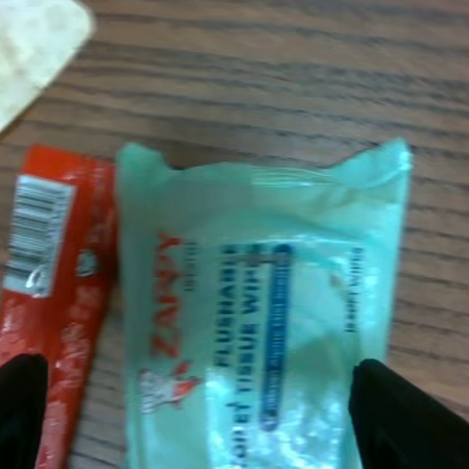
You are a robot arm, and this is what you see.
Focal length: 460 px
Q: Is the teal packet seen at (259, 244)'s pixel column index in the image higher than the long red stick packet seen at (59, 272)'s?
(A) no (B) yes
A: (B)
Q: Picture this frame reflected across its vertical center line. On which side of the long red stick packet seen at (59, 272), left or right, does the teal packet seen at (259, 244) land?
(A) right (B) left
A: (B)
